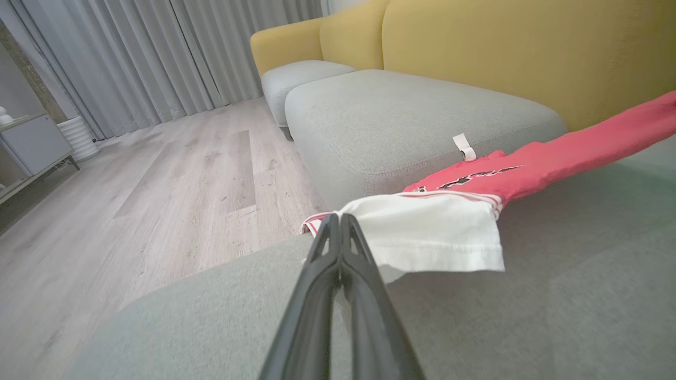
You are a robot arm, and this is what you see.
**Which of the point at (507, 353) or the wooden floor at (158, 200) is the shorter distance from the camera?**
point at (507, 353)

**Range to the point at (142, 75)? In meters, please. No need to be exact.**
2.72

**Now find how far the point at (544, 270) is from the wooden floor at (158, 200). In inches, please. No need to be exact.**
62

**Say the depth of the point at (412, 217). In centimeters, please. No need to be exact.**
13

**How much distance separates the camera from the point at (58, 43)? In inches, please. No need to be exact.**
93

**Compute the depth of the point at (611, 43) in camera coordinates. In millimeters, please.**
502

